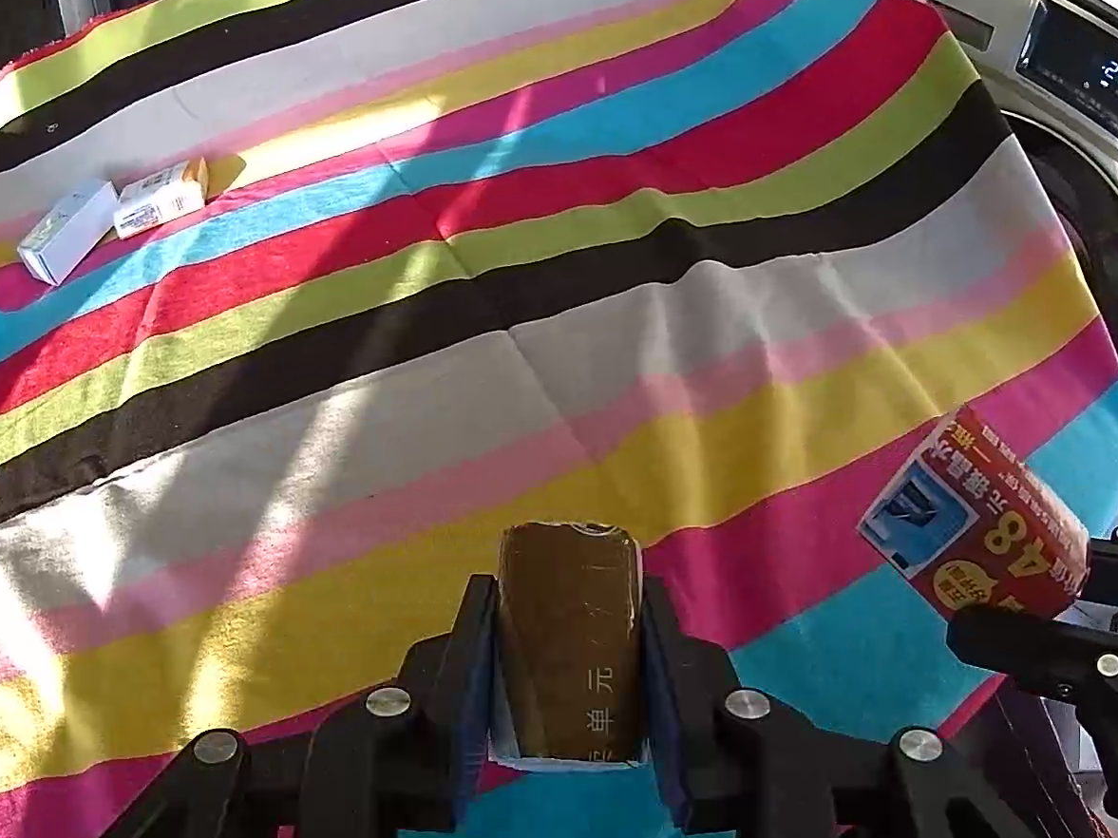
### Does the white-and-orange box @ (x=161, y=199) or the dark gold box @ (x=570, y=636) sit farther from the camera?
white-and-orange box

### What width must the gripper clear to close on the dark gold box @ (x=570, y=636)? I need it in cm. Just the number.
2.6

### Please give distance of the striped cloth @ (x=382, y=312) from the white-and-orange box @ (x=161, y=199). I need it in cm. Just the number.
24.9

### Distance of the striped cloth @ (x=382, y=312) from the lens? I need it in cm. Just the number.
29.2

